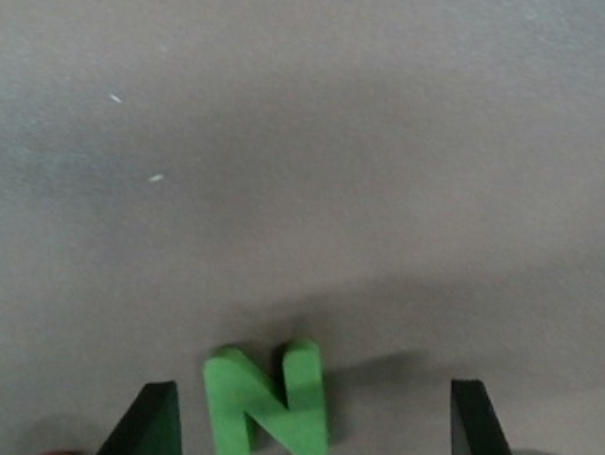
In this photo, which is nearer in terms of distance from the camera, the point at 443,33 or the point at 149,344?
the point at 443,33

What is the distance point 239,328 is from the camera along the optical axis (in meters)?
0.183

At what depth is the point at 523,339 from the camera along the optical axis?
175 mm

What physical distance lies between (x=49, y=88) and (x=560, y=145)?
0.423 ft

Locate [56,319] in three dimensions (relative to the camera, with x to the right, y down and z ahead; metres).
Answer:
(-0.065, 0.024, 0.187)

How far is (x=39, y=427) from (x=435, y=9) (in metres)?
0.154

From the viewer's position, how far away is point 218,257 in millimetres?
179

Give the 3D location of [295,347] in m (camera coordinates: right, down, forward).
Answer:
(-0.001, 0.031, 0.178)

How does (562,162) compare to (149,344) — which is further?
(149,344)

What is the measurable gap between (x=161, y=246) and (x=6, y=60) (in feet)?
0.200

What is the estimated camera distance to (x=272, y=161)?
0.561 ft

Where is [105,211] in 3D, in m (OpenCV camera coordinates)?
(-0.050, -0.004, 0.179)

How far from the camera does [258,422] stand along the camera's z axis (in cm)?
18.1

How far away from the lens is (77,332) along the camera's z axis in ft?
0.616

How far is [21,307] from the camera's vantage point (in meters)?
0.188

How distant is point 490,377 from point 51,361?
117 millimetres

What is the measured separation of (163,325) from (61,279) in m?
0.029

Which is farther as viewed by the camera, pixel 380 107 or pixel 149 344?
pixel 149 344

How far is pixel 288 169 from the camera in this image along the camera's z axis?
0.171 m

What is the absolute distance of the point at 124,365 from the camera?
18.9 centimetres

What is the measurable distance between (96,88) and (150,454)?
0.088m
